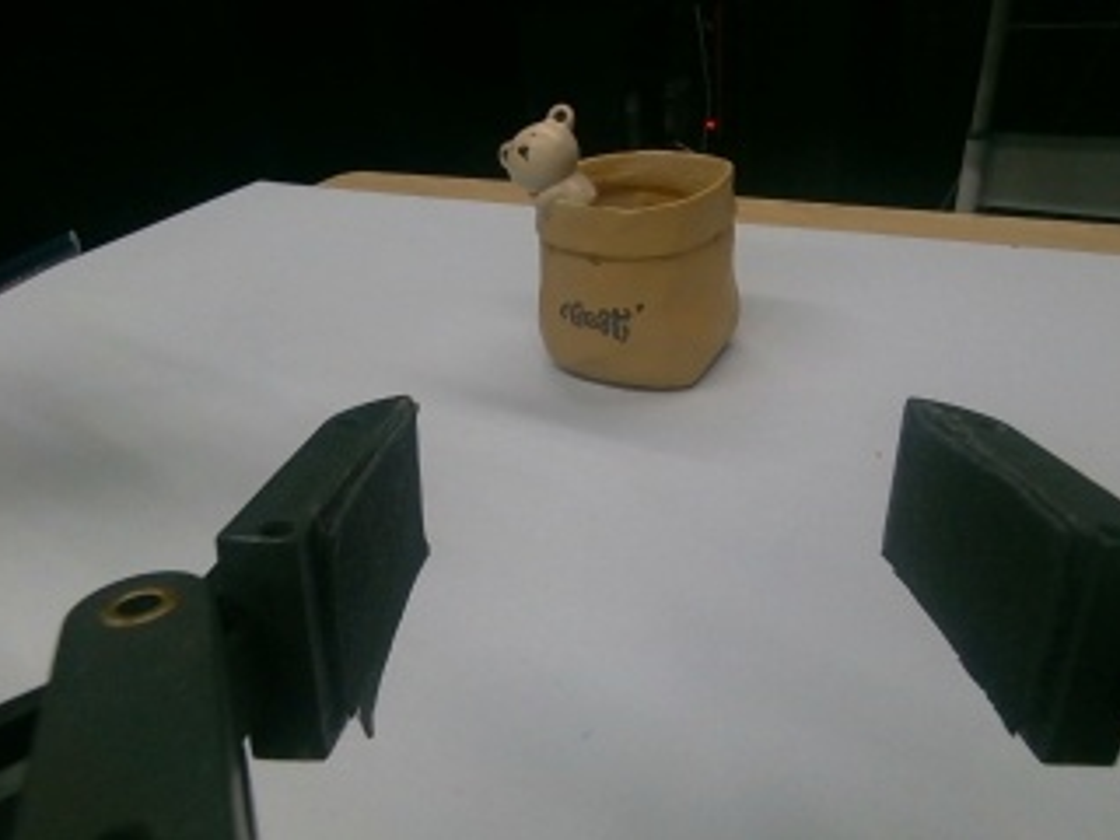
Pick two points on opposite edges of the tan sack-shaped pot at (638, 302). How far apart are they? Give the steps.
True span ≈ 7.2 cm
Opposite edges: (544, 269), (729, 269)
Apparent span = 729 - 544 = 185 px
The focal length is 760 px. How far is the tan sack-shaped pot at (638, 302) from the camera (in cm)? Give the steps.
Distance from the camera = focal length × true span / apparent span = 760 × 7.2 / 185 = 29.6 cm
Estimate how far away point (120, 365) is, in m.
0.397
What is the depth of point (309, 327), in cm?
40.7
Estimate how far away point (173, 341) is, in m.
0.414
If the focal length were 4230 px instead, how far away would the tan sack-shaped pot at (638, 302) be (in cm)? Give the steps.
Distance from the camera = focal length × true span / apparent span = 4230 × 7.2 / 185 = 164.6 cm
